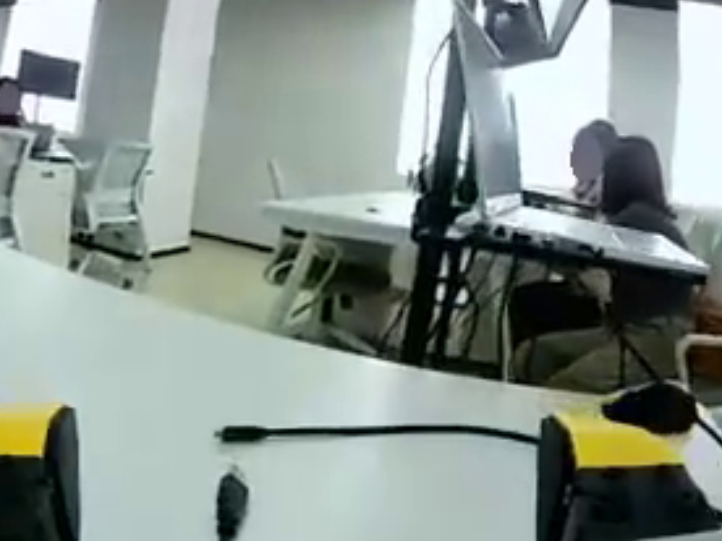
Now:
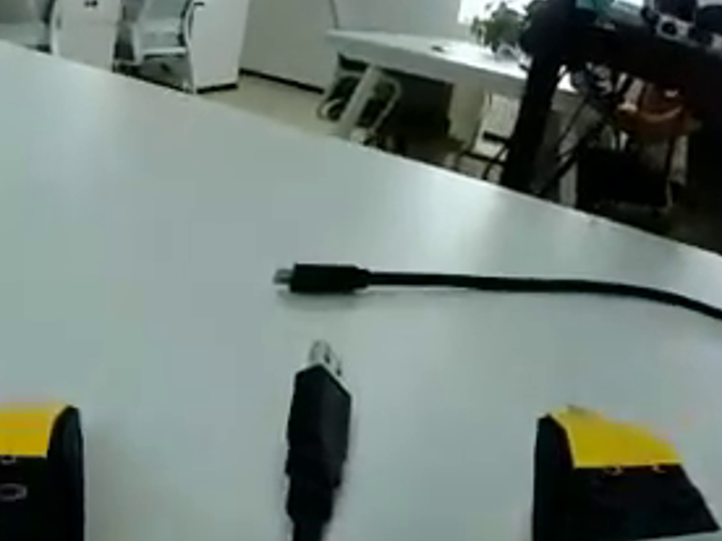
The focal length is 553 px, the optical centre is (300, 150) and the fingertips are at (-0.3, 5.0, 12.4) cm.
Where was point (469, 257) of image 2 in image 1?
[348, 414]
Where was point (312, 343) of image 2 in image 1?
[236, 470]
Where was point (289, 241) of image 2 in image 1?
[226, 413]
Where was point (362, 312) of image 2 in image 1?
[267, 452]
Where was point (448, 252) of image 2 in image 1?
[334, 411]
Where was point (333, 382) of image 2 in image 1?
[237, 481]
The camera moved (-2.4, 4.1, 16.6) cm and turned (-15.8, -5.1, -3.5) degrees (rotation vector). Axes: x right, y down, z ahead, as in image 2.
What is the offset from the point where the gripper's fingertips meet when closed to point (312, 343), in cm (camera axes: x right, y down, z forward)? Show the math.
In image 1: (236, 470)
Lens distortion: too large to triangulate
Depth ≈ 17.6 cm
Right of the camera ≈ 0.4 cm
Down from the camera ≈ 6.4 cm
Offset = (right, down, depth) - fingertips = (0.4, 6.4, 17.6) - (-0.3, 5.0, 12.4) = (0.7, 1.4, 5.2) cm
Is that point where the fingertips would close? no
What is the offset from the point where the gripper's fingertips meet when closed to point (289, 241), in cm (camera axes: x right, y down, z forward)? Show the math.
In image 1: (226, 413)
Lens distortion: too large to triangulate
Depth ≈ 24.8 cm
Right of the camera = (x - centre x) * depth / focal length = (289 - 300) * 24.8 / 553 = -0.5 cm
Down from the camera = (y - centre y) * depth / focal length = (241 - 150) * 24.8 / 553 = 4.1 cm
Offset = (right, down, depth) - fingertips = (-0.5, 4.1, 24.8) - (-0.3, 5.0, 12.4) = (-0.2, -0.9, 12.4) cm
Is that point where the fingertips would close? no
